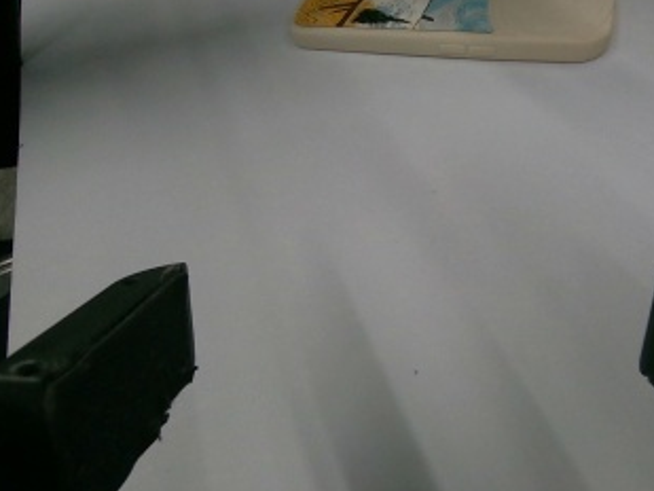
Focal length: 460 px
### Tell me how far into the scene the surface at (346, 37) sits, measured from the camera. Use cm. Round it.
24cm.

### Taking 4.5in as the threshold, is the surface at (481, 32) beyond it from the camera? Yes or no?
Yes.

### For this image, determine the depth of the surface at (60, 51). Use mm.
335mm.

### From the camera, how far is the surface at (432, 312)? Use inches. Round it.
6in.

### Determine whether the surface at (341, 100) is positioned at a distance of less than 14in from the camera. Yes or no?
Yes.

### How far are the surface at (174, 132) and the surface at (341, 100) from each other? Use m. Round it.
0.09m.

